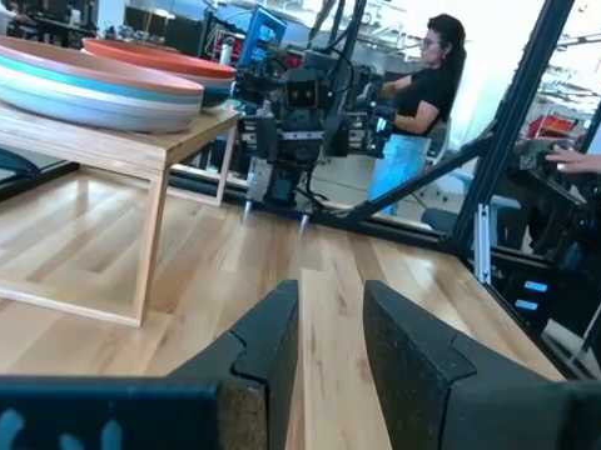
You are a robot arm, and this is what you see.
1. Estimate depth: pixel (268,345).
about 68 millimeters
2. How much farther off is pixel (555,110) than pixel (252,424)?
about 3901 millimeters
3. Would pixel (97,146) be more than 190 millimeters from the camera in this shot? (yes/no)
yes
